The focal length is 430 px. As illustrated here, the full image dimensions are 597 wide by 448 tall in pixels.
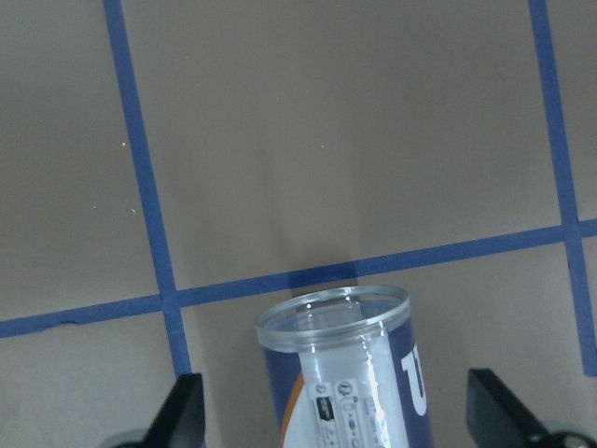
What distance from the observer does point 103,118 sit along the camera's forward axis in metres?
0.25

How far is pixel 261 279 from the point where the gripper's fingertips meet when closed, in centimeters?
10.1

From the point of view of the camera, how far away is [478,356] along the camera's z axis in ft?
0.83

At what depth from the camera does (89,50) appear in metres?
0.25

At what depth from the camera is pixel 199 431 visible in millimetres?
139

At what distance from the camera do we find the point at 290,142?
24.9 centimetres

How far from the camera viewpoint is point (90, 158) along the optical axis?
0.25 m

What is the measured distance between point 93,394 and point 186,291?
0.08 meters

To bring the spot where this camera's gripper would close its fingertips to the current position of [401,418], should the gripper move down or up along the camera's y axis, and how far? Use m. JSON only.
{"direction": "down", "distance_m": 0.037}

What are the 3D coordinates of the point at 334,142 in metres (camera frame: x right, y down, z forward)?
(0.020, -0.048, 0.249)

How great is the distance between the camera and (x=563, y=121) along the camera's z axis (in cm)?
24.8

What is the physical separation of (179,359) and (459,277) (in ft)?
0.56

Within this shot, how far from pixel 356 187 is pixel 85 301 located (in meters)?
0.17

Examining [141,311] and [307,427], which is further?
[141,311]

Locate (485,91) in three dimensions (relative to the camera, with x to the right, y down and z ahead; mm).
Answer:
(106, -77, 248)

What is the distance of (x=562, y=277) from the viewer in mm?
252

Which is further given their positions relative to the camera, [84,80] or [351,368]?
[84,80]

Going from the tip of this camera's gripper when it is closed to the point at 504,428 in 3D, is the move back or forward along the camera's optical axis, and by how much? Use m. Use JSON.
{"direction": "back", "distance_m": 0.042}

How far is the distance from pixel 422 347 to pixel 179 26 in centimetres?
23.2

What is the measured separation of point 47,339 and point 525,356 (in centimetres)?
28.0

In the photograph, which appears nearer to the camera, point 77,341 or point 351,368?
point 351,368

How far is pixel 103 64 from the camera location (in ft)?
0.81

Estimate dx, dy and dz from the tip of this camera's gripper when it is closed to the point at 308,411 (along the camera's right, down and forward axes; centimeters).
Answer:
(-0.8, 3.0, 4.5)

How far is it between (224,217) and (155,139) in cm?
5.9

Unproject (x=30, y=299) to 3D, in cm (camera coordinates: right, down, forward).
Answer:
(-15.7, 4.3, 25.1)
